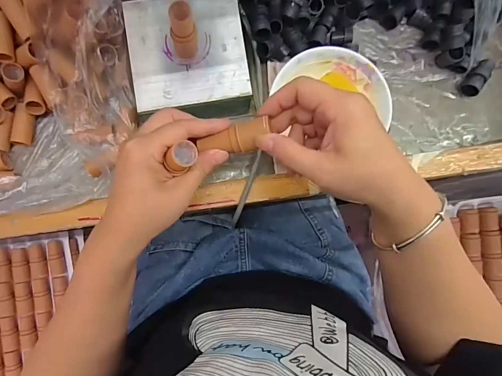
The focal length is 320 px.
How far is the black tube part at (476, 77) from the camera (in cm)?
37.5
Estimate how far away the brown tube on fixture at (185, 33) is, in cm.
30.7
